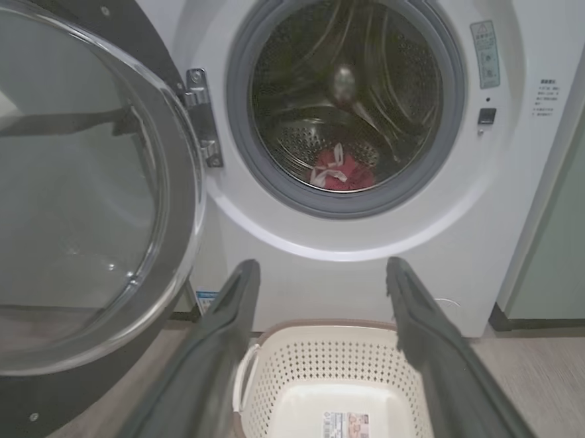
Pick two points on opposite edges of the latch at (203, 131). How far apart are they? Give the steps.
Real size ≈ 13.9 cm
Opposite edges: (191, 69), (210, 167)
Apparent size = √((210 − 191)² + (167 − 69)²) = 100 px
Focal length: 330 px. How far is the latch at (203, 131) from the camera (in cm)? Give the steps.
Depth = focal length × real size ÷ apparent size = 330 × 13.9 ÷ 100 = 45.9 cm
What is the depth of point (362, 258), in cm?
58.7
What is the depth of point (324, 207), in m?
0.554
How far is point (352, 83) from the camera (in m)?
0.447
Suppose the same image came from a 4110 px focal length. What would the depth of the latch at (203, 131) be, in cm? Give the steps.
Depth = focal length × real size ÷ apparent size = 4110 × 13.9 ÷ 100 = 571.3 cm
